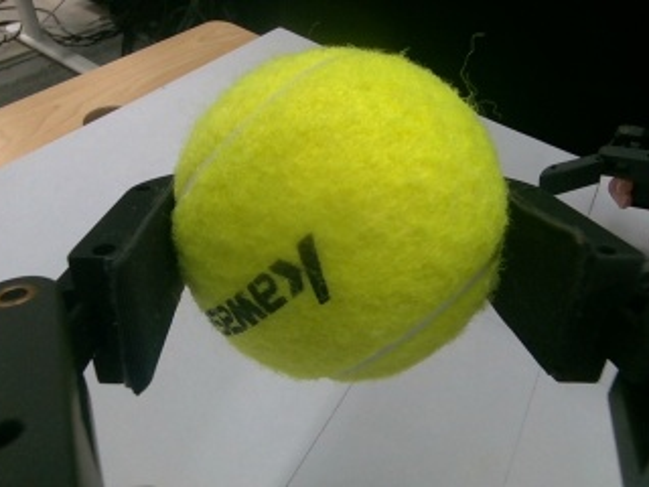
Q1. Compare point (264,207) with point (534,427): which one is closer to the camera?
1: point (264,207)
2: point (534,427)
A1. 1

Q2. Compare point (583,437) with point (222,305): which one is closer to the camera?
1: point (583,437)
2: point (222,305)
A2. 2

Q3. Compare point (579,457) with point (232,242): which one is closer to the camera?
1: point (232,242)
2: point (579,457)
A3. 1

Q4. Give me the range from the camera to point (489,374).
1: 274 millimetres
2: 964 millimetres
3: 417 millimetres
4: 634 millimetres
A4. 1

